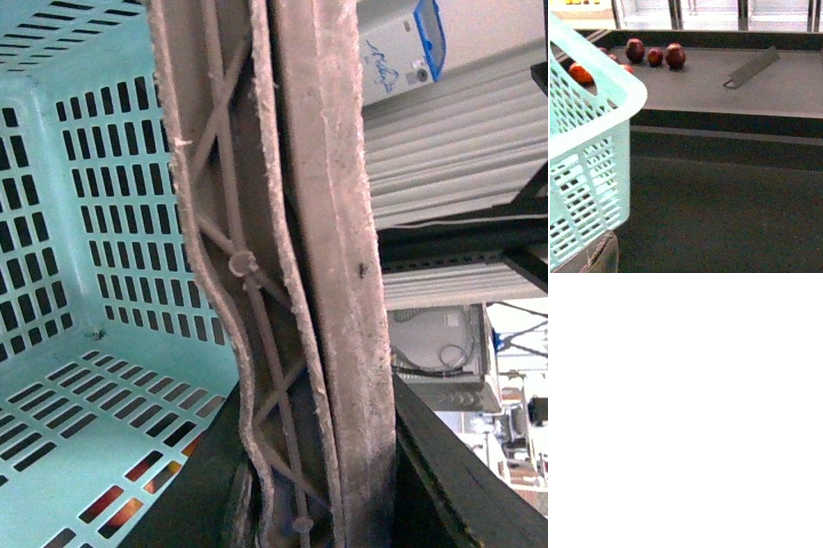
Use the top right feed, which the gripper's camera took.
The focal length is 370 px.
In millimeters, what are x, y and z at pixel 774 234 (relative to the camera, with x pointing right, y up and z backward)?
(154, -172, -623)

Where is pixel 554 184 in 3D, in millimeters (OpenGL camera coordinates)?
(-114, -43, -340)

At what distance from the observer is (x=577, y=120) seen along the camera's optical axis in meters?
0.475

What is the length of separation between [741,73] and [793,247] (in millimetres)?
766

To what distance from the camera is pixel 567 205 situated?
14.42 inches

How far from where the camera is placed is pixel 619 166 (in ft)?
1.231

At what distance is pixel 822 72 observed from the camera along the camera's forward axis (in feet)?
4.087

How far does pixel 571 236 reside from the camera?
0.395 m

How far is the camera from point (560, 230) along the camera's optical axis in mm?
385

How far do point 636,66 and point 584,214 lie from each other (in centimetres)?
111.0

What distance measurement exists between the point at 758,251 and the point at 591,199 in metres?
0.330

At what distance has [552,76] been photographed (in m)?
0.478

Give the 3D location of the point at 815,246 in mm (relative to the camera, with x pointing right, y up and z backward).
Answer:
(217, -186, -589)

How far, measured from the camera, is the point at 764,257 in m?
0.583

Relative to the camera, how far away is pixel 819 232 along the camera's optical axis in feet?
2.018
